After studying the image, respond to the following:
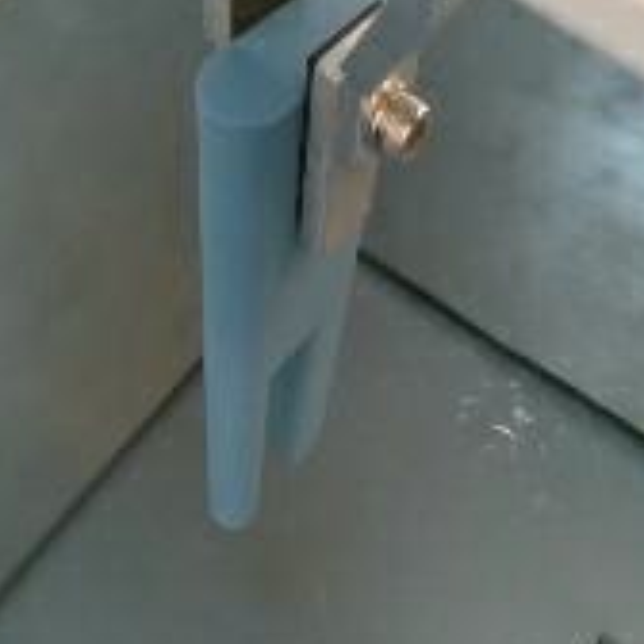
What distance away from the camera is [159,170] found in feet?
1.253

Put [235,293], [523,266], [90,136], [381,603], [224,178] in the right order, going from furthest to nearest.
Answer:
[523,266] → [90,136] → [381,603] → [235,293] → [224,178]

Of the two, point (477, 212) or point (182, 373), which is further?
point (477, 212)

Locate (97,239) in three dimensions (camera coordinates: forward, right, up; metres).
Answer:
(0.353, -0.137, 0.038)

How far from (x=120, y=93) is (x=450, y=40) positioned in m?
0.230

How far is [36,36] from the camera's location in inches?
13.21

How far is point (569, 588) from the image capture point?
0.336 meters

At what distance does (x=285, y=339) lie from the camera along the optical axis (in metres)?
0.169

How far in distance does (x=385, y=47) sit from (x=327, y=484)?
27.8cm

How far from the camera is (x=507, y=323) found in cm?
40.8

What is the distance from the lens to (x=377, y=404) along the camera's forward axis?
0.392 metres

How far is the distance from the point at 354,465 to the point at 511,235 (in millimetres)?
156

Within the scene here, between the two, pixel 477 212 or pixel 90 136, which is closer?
pixel 90 136

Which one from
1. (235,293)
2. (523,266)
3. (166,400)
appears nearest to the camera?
(235,293)

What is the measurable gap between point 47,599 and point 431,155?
0.325 metres

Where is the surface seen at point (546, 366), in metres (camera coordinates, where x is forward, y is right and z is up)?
(0.398, 0.141, -0.021)

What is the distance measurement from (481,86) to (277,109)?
1.119 feet

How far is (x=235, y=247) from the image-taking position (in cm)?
13.2

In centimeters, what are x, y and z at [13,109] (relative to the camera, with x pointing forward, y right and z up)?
(32.5, -17.8, 9.2)

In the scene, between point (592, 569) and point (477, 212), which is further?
point (477, 212)

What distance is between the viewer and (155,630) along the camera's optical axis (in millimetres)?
311

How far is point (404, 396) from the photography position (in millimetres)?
395

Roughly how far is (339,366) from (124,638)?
182mm
